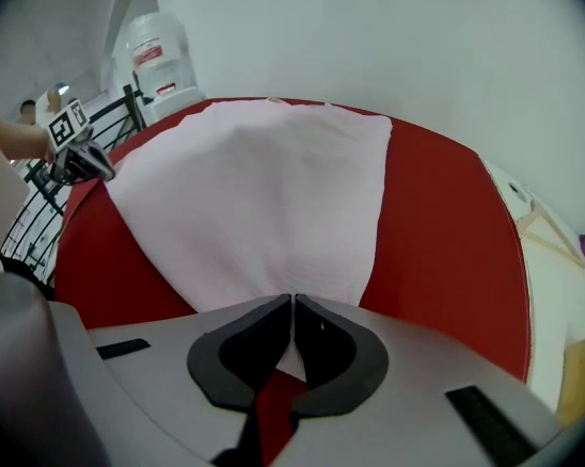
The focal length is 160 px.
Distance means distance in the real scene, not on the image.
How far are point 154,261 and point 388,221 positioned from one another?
0.228m

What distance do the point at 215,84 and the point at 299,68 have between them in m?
0.499

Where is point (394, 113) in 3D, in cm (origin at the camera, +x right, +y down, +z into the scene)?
(29.2, -33.4, 33.9)

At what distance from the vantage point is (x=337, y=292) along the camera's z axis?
0.123 meters

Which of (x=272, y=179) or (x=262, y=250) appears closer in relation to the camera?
(x=262, y=250)

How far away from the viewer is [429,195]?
0.164m

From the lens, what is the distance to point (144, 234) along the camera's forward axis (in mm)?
143

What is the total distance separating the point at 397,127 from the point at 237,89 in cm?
67.9

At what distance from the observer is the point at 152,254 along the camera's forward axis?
0.126 m

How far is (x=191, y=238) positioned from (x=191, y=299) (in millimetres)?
56

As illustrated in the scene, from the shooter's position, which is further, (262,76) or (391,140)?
(262,76)

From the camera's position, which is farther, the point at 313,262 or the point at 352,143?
the point at 352,143

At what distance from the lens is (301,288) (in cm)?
12.1

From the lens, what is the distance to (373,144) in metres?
0.209

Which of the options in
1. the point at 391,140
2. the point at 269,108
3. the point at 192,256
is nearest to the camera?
the point at 192,256

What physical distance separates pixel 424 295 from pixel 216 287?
0.545 ft

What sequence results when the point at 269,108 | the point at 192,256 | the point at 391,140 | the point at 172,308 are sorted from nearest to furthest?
the point at 172,308, the point at 192,256, the point at 391,140, the point at 269,108

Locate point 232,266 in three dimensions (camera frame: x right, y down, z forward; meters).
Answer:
(-0.047, 0.026, 0.121)

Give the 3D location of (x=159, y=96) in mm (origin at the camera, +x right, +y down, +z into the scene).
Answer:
(-683, -679, 506)

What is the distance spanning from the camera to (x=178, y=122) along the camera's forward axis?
429 millimetres

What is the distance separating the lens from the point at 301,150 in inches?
7.88

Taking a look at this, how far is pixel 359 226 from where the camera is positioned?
0.446ft

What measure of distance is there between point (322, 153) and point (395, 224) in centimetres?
12.8
